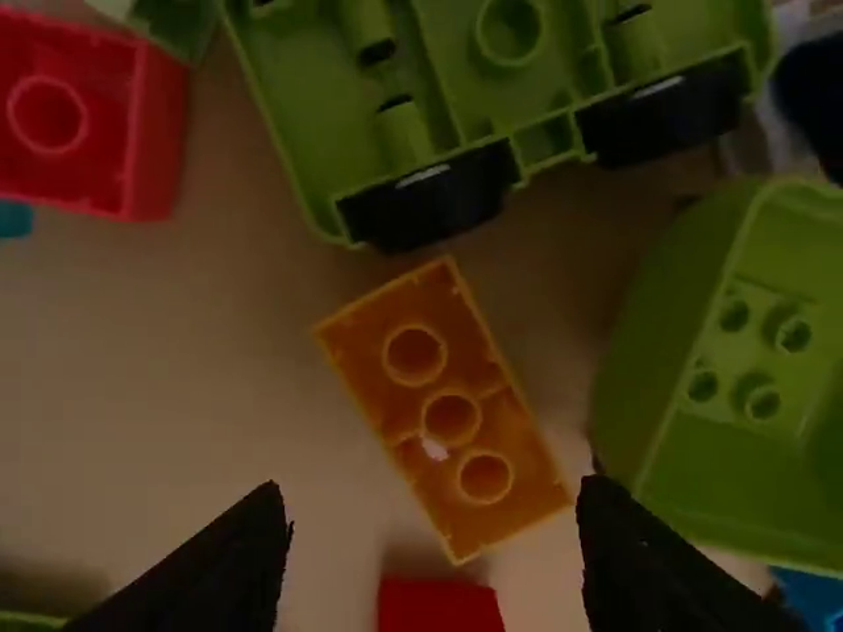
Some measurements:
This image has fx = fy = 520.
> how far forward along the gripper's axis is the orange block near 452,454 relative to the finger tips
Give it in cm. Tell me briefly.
2.0cm forward.
